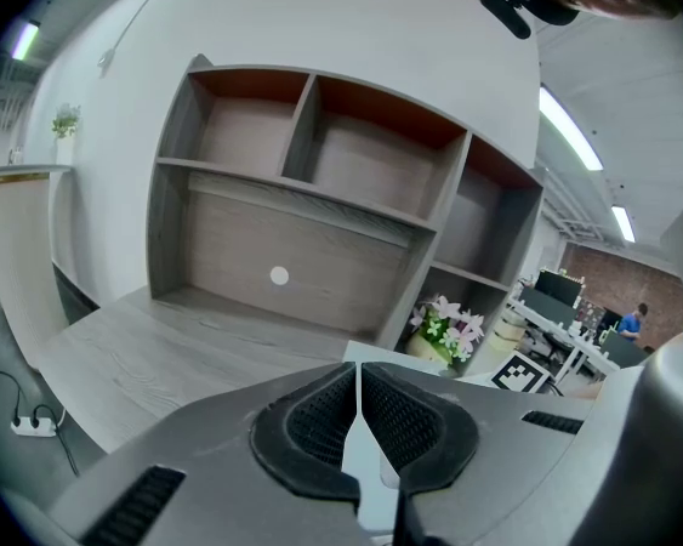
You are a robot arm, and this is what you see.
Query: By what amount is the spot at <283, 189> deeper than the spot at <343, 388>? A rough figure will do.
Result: 30 centimetres.
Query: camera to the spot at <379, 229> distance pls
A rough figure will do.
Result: 42 centimetres.
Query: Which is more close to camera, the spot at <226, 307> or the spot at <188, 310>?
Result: The spot at <188, 310>.
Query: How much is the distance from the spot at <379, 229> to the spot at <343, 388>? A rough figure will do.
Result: 39 centimetres.
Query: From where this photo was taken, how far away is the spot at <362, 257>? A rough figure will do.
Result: 45 centimetres.
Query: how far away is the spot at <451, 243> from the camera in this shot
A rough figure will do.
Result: 44 centimetres.
